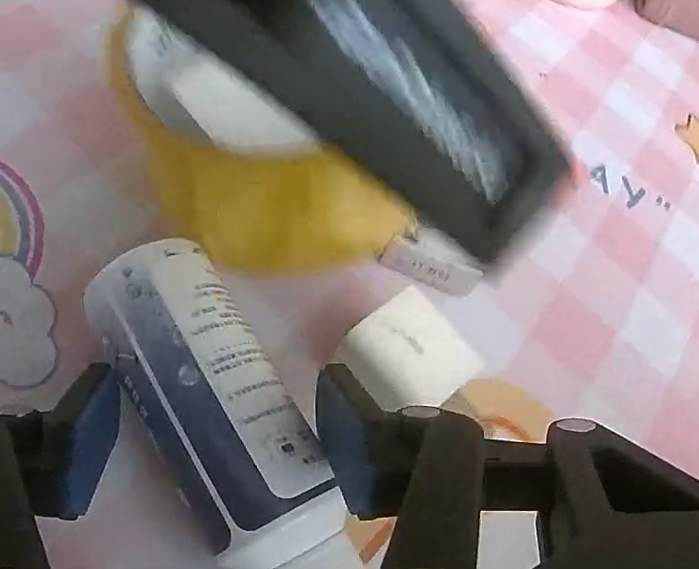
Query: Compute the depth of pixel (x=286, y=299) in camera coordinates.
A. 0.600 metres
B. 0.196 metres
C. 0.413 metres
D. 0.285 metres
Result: B
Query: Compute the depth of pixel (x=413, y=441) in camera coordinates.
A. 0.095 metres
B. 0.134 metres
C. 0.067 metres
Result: A
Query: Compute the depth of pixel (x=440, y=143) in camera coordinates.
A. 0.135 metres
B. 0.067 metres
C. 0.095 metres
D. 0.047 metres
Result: C
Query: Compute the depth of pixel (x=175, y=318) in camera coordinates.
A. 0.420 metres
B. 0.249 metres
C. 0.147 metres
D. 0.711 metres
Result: C
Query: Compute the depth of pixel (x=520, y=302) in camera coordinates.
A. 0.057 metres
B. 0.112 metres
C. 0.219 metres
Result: C
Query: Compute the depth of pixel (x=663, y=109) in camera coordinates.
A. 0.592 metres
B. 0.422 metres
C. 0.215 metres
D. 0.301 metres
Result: D
